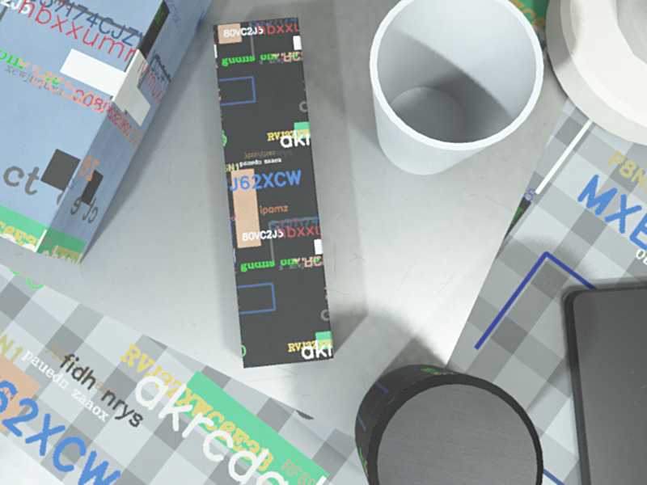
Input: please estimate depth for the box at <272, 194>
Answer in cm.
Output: approx. 39.1 centimetres
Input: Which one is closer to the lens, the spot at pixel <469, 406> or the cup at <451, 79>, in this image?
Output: the spot at pixel <469, 406>
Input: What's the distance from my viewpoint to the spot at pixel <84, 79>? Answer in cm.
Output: approx. 36.9 centimetres
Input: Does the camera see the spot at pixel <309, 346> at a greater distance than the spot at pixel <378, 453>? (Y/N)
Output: Y
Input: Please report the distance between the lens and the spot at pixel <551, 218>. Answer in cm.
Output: approx. 43.2 centimetres
